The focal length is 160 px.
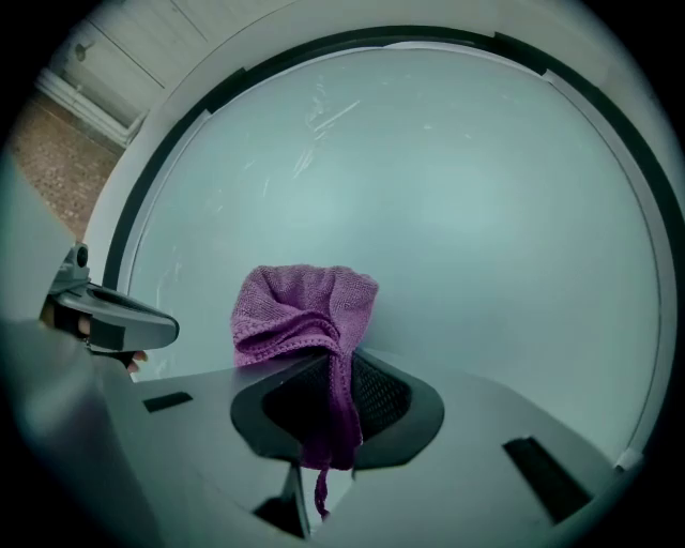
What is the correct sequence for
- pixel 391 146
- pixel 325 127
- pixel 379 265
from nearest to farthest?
pixel 379 265 → pixel 391 146 → pixel 325 127

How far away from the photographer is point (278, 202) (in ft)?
0.550

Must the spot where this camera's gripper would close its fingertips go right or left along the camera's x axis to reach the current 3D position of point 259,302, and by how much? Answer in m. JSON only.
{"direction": "left", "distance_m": 0.047}

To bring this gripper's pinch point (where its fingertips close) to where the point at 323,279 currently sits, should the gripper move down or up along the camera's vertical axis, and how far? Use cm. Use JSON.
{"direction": "up", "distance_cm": 4.8}

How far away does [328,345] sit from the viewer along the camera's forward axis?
0.095 meters

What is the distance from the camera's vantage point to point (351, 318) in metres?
0.102

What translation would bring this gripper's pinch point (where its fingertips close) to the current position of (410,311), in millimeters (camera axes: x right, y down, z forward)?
(57, -24, 4)

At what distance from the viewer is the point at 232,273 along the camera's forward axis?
16.4cm

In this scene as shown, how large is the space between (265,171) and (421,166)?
194mm

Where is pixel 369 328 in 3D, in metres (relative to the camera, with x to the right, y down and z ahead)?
(0.021, 0.042, 0.116)

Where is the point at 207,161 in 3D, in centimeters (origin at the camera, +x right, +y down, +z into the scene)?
(-33.4, -27.6, 28.4)

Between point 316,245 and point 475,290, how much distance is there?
13.5 centimetres

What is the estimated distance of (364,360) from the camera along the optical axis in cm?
8.6

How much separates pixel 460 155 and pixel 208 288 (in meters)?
0.330

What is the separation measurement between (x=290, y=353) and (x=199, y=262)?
20.9 cm

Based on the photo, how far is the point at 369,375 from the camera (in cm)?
7.9

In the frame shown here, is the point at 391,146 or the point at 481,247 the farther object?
the point at 391,146

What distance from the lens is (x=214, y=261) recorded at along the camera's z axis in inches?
7.04

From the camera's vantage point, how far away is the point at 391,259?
0.401ft

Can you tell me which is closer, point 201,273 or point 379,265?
point 379,265

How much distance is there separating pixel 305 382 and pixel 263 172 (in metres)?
0.245

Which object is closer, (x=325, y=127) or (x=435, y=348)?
(x=435, y=348)

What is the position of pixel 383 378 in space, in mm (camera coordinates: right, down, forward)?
(20, 52, 69)

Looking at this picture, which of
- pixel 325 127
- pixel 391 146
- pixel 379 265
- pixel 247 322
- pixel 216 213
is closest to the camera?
pixel 247 322

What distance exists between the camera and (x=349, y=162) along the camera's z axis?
155mm

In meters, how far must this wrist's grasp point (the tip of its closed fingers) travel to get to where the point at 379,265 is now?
0.070

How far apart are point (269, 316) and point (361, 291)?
2.44 inches
